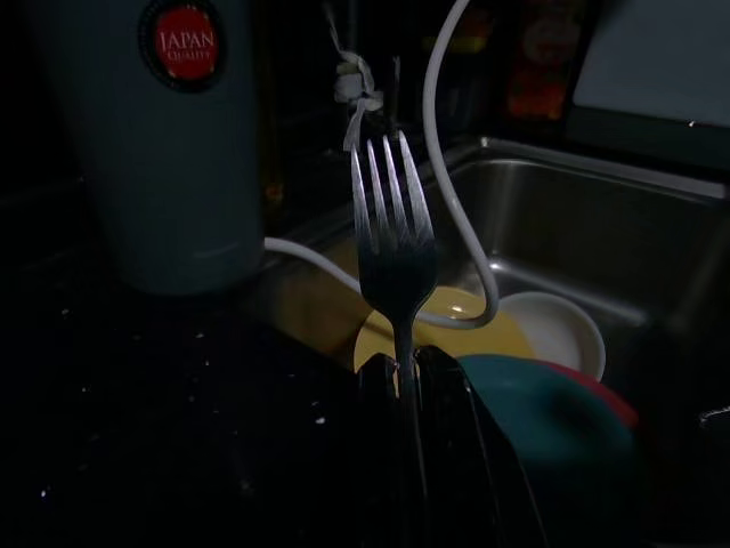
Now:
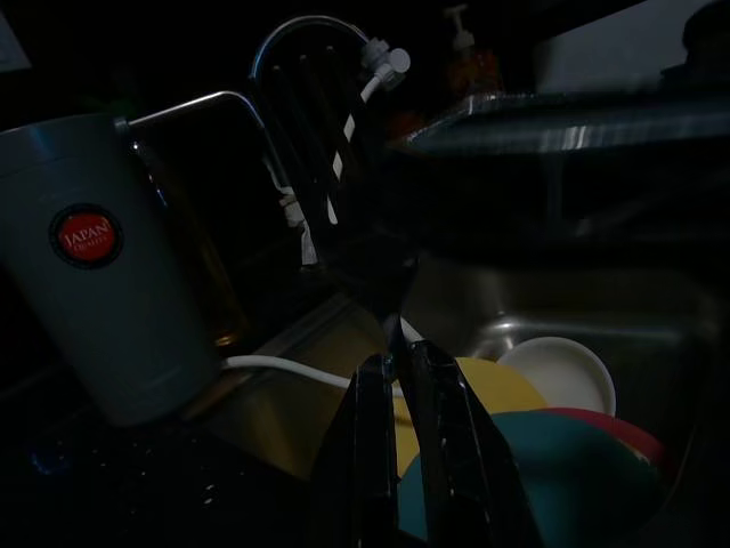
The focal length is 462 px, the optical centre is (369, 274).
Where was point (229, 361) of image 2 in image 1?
[265, 241]
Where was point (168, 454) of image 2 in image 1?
[230, 344]
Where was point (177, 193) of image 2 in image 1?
[258, 17]
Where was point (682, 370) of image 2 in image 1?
[644, 351]
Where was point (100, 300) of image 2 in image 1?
[177, 136]
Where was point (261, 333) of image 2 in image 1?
[294, 217]
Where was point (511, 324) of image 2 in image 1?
[500, 267]
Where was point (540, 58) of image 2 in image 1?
[610, 4]
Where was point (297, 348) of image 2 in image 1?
[327, 243]
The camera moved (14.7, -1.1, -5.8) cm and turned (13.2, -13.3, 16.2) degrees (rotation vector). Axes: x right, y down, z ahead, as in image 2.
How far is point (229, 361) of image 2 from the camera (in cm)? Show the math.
Same point in image 1: (265, 241)
Lens distortion: small
Without the rotation = (265, 241) rotated by (-13.2, 13.3, -16.2) degrees = (382, 362)
Disparity in x = 382 - 229 = 153 px
Pixels from centre = 382 - 369 = 13 px
Depth = (focal length * move right - pixels from centre * move ahead) / disparity = (462 * 14.7 - 13 * (-5.8)) / 153 = (6791.4 - (-75.4)) / 153 = 6866.8 / 153 = 44.9 cm
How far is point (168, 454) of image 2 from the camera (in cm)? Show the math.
Same point in image 1: (230, 344)
Lens distortion: small
Without the rotation = (230, 344) rotated by (-13.2, 13.3, -16.2) degrees = (375, 476)
Disparity in x = 375 - 168 = 207 px
Pixels from centre = 375 - 369 = 6 px
Depth = (focal length * move right - pixels from centre * move ahead) / disparity = (462 * 14.7 - 6 * (-5.8)) / 207 = (6791.4 - (-34.8)) / 207 = 6826.2 / 207 = 33.0 cm
